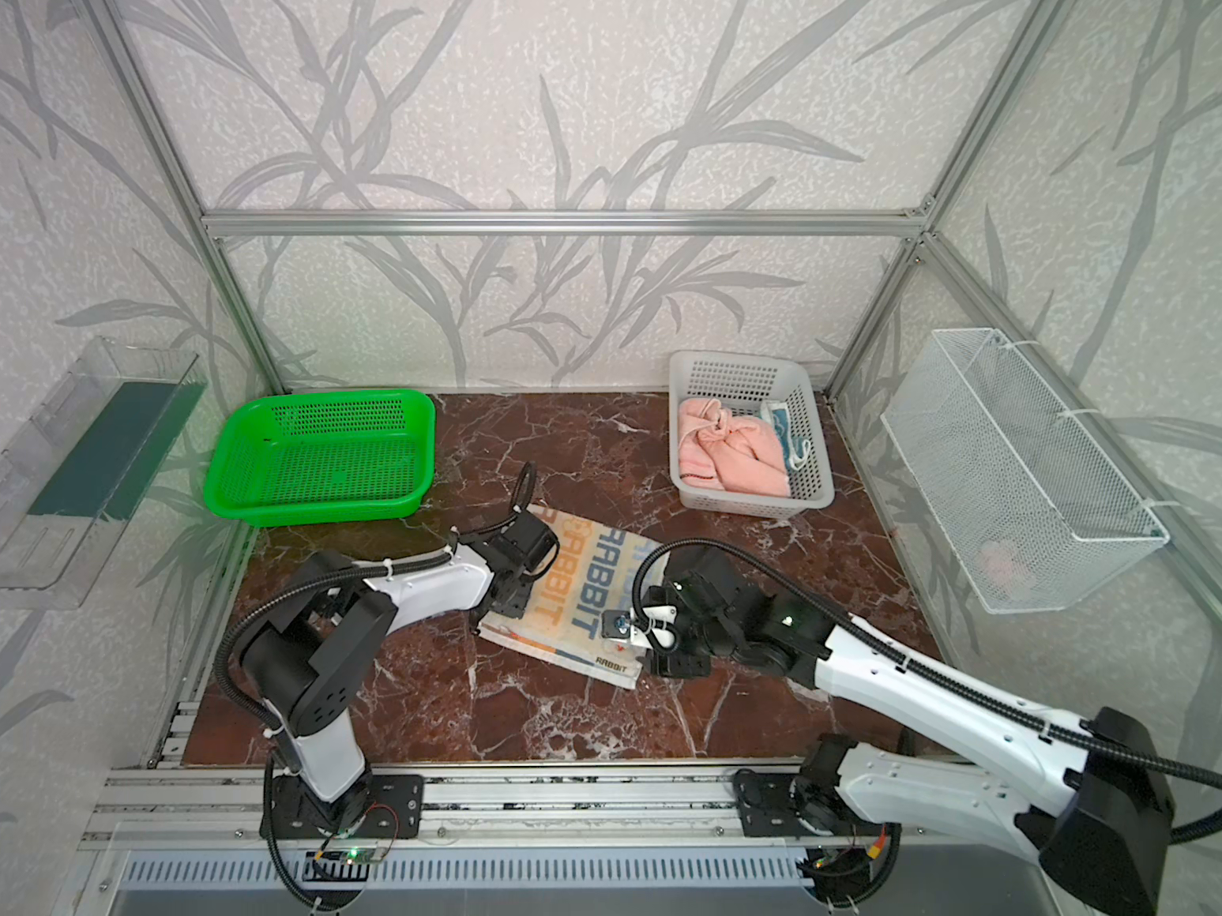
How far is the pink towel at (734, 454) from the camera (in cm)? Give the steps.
Edge pixels: (729, 493), (739, 416)
Physical span ≈ 14.6 cm
Apparent span = √((739 − 729)² + (493 − 416)²) = 78 px
Focal length ≈ 580 px
Depth = focal length × physical span ÷ apparent span = 580 × 14.6 ÷ 78 = 108.6 cm
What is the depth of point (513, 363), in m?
1.235
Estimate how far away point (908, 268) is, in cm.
101.6
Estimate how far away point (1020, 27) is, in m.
0.771
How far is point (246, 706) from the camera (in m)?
0.494
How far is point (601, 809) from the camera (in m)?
0.767
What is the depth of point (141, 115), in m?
0.815
